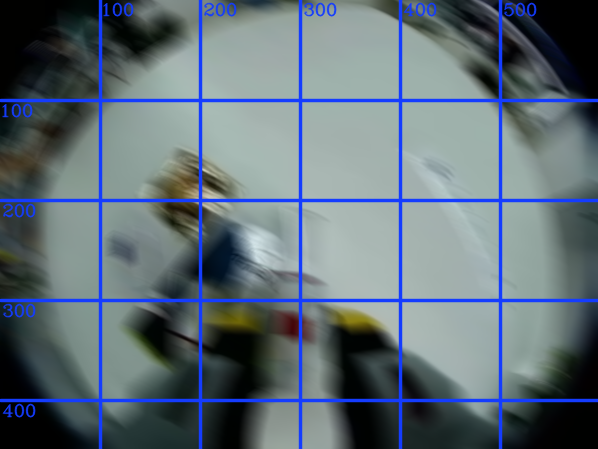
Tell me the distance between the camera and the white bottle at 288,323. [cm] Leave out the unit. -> 9.9
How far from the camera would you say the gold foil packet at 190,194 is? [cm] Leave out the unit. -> 14.1
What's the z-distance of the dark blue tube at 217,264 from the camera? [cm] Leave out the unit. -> 12.9
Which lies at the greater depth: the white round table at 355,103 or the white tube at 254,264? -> white round table
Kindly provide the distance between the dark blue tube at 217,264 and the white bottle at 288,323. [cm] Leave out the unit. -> 6.6
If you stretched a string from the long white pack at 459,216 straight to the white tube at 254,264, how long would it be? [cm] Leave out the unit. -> 20.8
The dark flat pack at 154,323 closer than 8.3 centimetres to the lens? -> Nope
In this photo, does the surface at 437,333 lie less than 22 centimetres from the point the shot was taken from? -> Yep
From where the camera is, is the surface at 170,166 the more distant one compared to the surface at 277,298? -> Yep
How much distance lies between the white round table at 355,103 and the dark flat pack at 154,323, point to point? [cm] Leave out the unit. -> 28.2
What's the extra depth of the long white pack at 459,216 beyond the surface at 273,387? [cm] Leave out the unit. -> 6.9
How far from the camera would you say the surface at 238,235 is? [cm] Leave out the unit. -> 13.6
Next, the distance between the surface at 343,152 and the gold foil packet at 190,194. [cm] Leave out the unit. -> 13.4
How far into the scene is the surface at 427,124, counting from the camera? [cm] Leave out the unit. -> 18.0
